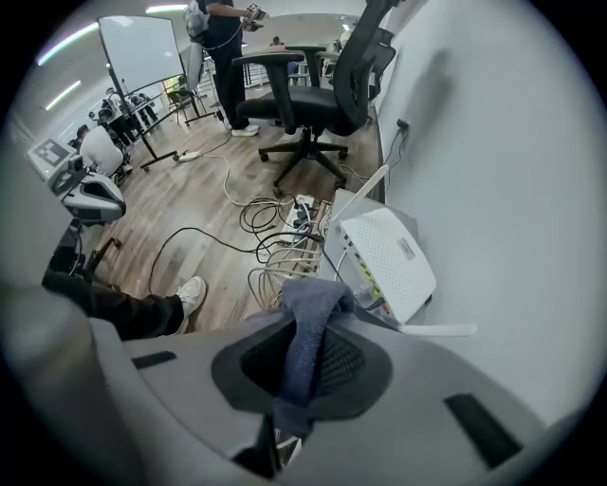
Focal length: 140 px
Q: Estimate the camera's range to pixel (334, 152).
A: 1.050 m
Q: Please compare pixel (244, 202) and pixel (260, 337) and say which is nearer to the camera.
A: Pixel (260, 337)
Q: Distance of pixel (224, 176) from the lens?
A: 0.879 m
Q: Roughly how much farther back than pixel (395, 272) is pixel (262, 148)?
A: 0.681 m
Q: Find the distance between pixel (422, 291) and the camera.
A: 0.185 m
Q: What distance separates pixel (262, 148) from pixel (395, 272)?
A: 1.076 m
